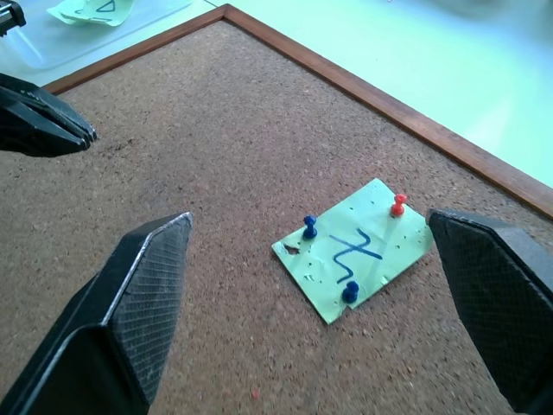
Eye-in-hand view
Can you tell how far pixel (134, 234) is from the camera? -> 7.9 centimeters
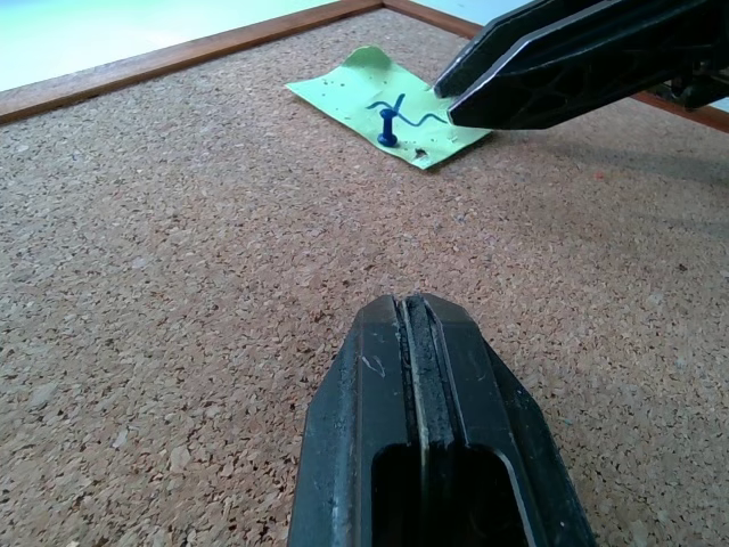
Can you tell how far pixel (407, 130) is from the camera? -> 18.0 centimeters
